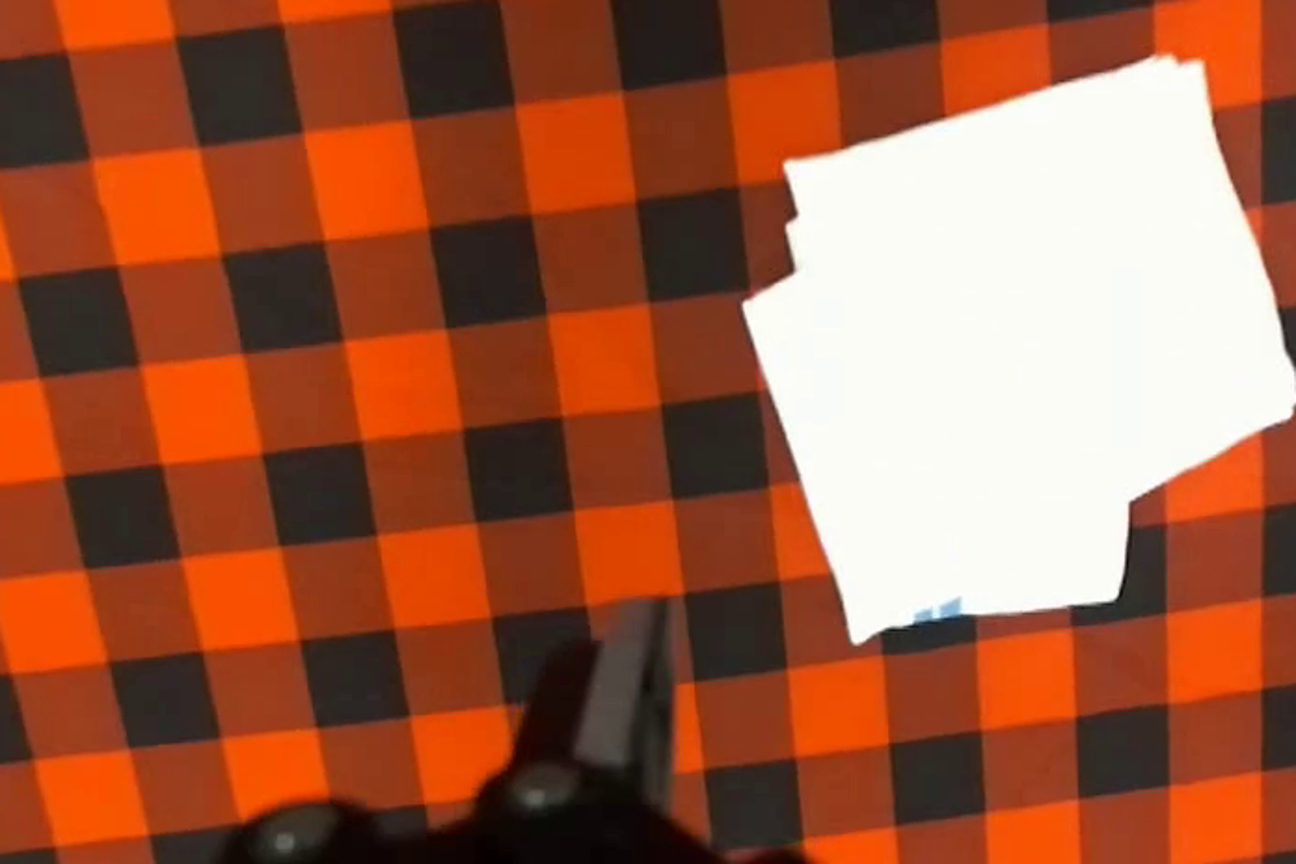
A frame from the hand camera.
the towel width estimate (m) = 0.202
the towel distance from lens (m) = 0.550
